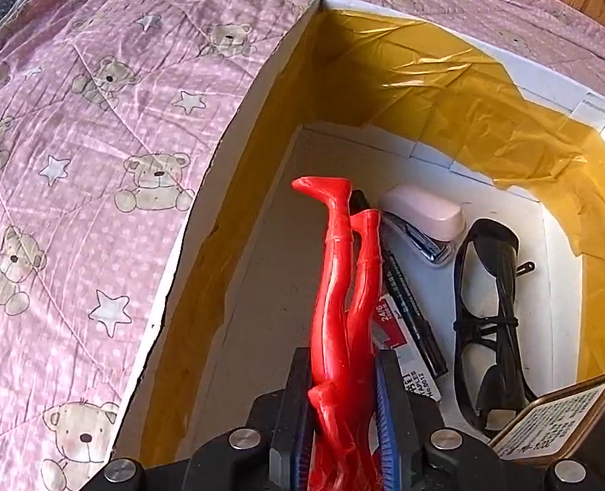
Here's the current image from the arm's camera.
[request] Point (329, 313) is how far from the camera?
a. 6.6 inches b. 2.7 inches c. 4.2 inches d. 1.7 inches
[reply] c. 4.2 inches
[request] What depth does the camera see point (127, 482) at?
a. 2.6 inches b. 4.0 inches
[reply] a. 2.6 inches
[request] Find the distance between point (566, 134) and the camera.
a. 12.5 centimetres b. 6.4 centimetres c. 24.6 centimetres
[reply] c. 24.6 centimetres
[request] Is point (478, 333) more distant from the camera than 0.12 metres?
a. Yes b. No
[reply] a. Yes
